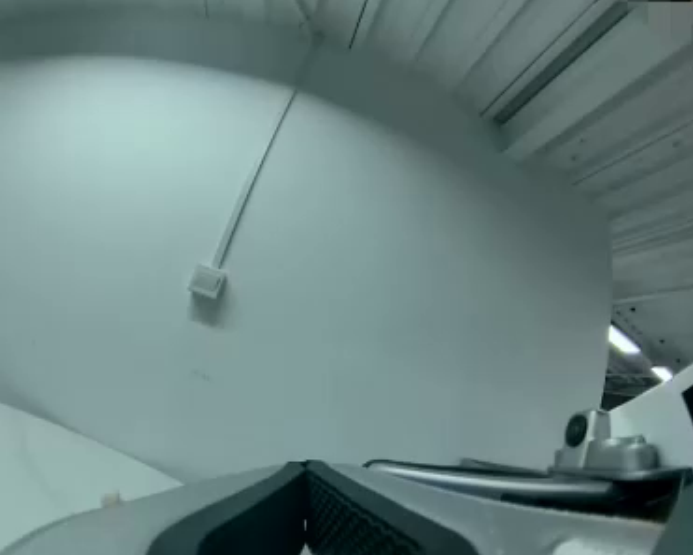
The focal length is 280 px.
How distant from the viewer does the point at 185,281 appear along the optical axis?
0.775 metres

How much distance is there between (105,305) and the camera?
68.3 cm

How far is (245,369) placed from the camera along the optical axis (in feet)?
2.508

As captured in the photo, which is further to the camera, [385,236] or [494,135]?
[494,135]

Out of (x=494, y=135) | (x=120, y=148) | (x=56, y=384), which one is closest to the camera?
(x=56, y=384)

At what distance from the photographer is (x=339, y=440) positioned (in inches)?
31.17

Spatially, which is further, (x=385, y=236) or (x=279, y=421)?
(x=385, y=236)

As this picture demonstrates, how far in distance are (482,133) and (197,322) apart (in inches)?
60.35

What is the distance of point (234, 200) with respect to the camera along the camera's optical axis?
0.880m

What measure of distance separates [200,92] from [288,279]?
0.844m

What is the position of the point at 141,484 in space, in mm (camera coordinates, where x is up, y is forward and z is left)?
(-525, 489, 526)

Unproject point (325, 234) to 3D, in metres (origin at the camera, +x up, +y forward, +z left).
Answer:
(0.144, 0.943, 0.067)

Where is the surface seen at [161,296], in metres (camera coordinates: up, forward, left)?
(-0.042, 0.742, 0.554)

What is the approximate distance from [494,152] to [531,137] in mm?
194

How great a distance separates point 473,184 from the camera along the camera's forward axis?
1215 millimetres

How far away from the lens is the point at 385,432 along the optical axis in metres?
0.841

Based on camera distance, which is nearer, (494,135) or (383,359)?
(383,359)

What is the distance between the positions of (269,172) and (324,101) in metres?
0.423

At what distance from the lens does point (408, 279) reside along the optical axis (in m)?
0.995

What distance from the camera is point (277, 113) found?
101.4cm

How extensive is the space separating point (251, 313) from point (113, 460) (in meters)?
0.607

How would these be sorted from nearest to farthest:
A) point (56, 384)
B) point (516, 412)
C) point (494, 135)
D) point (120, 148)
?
point (56, 384) → point (120, 148) → point (516, 412) → point (494, 135)

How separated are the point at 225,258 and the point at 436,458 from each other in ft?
3.277
